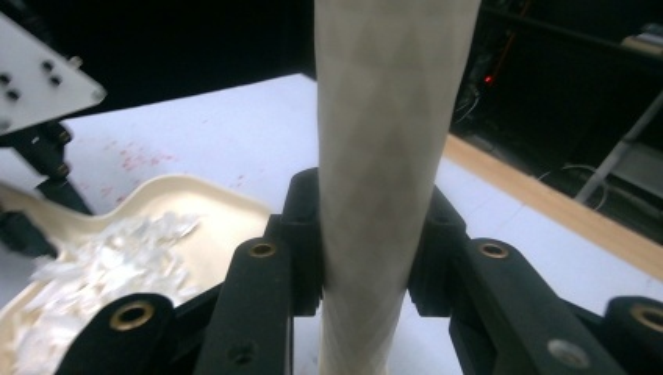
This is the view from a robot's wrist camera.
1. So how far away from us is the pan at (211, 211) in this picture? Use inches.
Somewhere near 11.2 inches.
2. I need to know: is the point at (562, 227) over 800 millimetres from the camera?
No
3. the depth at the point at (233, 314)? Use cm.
Maybe 5.5 centimetres.
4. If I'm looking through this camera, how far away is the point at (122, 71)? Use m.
About 0.881 metres from the camera.
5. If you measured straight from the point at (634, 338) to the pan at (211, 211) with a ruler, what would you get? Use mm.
That's roughly 273 millimetres.
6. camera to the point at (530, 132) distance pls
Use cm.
Its depth is about 169.8 centimetres.
